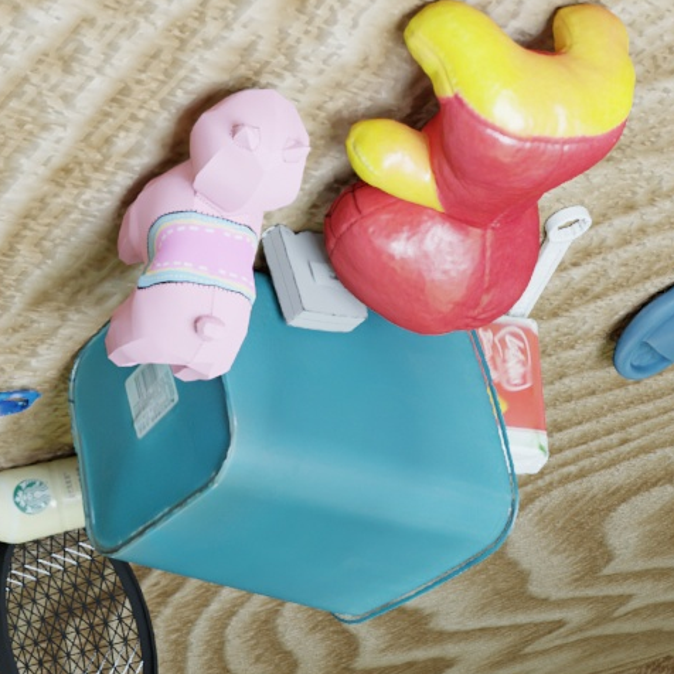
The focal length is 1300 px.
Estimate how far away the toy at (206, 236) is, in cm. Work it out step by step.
Opposite edges: (252, 89), (152, 363)
Actual size ≈ 14.9 cm
Size in pixels = √((252 - 152)² + (363 - 89)²) = 292 px
Depth = focal length × actual size / size in pixels = 1300 × 14.9 / 292 = 66.3 cm
